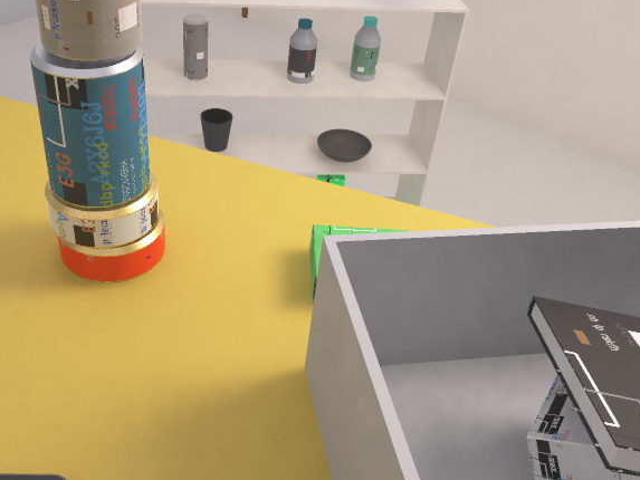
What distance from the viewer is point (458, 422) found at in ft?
1.556

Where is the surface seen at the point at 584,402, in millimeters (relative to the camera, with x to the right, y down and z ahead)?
(130, 80, 358)

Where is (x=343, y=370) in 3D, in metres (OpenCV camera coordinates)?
(0.013, 0.072, 0.393)

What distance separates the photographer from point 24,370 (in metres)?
0.468

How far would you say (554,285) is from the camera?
487mm

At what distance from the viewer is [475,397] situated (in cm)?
49.2

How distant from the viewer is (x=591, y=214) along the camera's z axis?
2363mm

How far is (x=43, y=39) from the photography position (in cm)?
43.8

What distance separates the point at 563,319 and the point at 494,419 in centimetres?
9.4

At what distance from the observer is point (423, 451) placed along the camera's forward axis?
45.3 centimetres

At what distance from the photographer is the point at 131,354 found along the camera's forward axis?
490mm

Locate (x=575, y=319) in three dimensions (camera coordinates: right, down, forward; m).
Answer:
(0.151, 0.047, 0.430)

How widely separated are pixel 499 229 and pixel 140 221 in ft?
0.845

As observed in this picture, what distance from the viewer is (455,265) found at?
45.5 cm

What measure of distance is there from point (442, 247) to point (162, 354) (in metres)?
0.209
